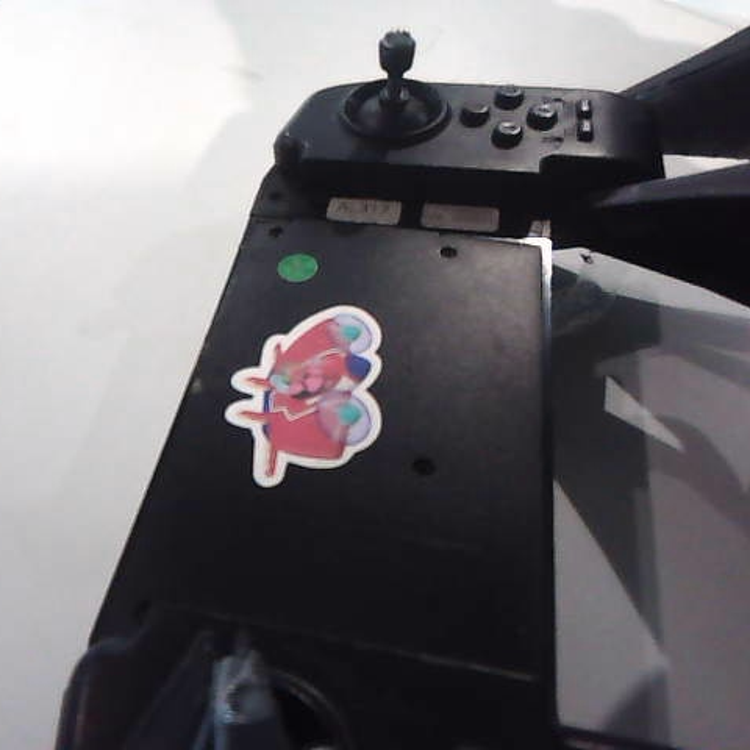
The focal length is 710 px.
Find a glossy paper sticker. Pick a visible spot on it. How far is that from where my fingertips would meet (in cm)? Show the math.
Where the fingertips would meet: at (220, 660), depth ≈ 9.5 cm
Glossy paper sticker: at (310, 413), depth ≈ 15.4 cm
Ahead = object depth - fingertip depth = 15.4 - 9.5 = 5.9 cm
Right of the fingertips ≈ 1.4 cm
Down from the fingertips ≈ -3.0 cm
Straight-line distance = sqrt(ahead^2 + right^2 + down^2) = sqrt(5.9^2 + 1.4^2 + (-3.0)^2) = 6.8 cm
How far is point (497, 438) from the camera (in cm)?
15.3
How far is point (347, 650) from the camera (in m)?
0.12
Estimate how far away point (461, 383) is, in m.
0.16
